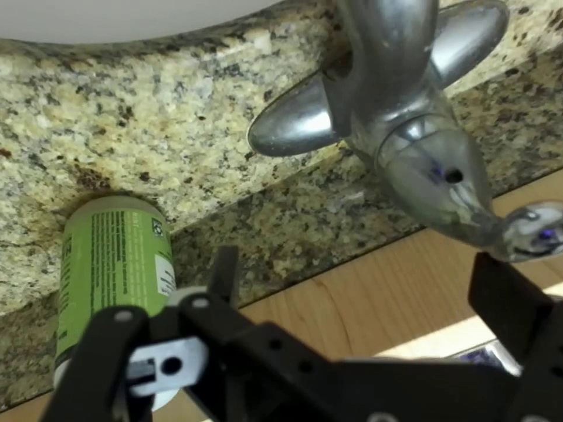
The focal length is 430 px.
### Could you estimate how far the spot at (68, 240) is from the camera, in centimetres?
25.4 centimetres

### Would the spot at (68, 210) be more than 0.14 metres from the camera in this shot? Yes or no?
yes

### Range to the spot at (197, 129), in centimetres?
24.9 centimetres

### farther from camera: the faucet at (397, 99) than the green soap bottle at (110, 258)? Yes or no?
no

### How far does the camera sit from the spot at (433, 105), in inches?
7.7 inches

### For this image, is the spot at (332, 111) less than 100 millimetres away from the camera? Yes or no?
no

